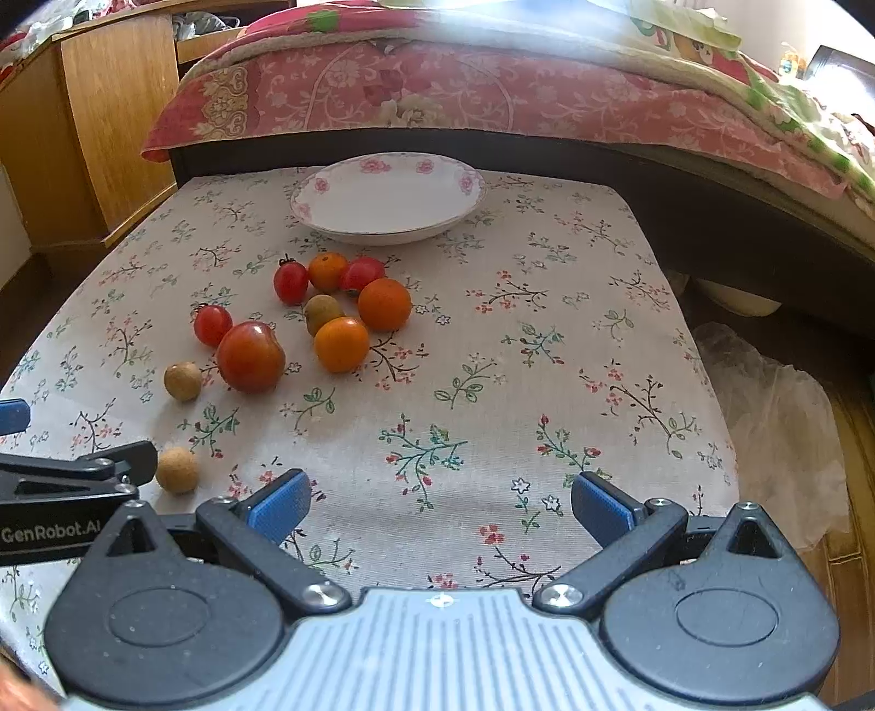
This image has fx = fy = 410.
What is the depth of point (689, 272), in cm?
48.1
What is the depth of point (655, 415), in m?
0.223
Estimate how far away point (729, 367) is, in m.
0.531
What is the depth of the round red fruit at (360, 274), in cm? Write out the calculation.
Actual size ≈ 3.3 cm
Endpoints: (341, 289), (379, 260)
Size in pixels = √((379 - 341)² + (289 - 260)²) = 48 px
Distance from the camera = focal length · actual size / size in pixels = 410 · 3.3 / 48 = 28.2 cm
